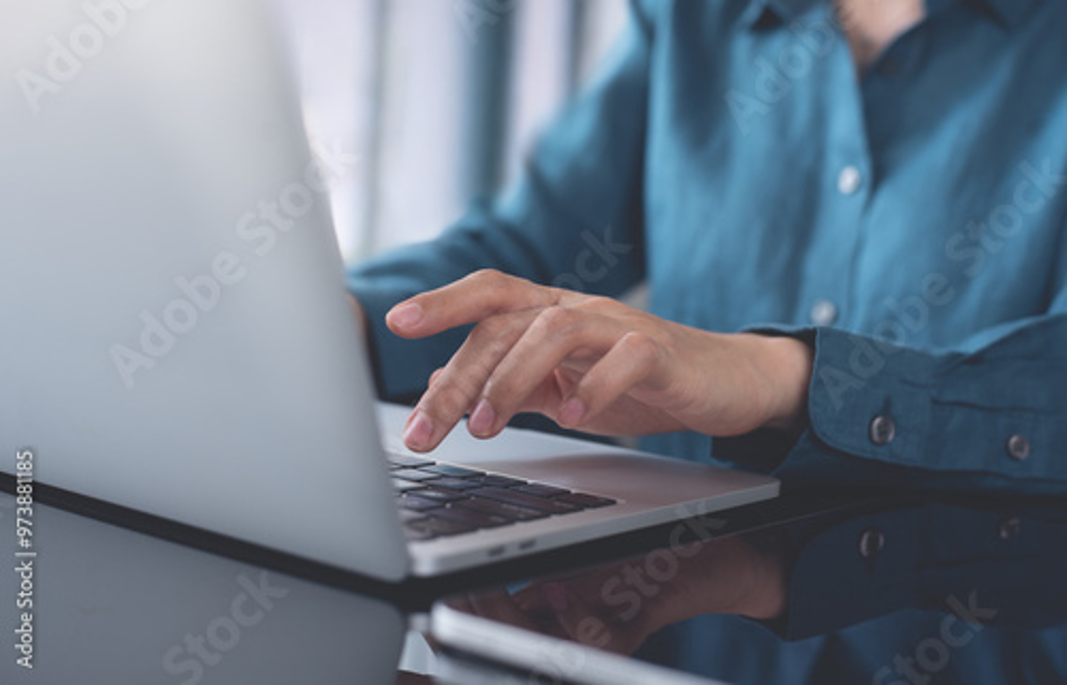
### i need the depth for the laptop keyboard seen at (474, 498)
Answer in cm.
Roughly 60.1cm

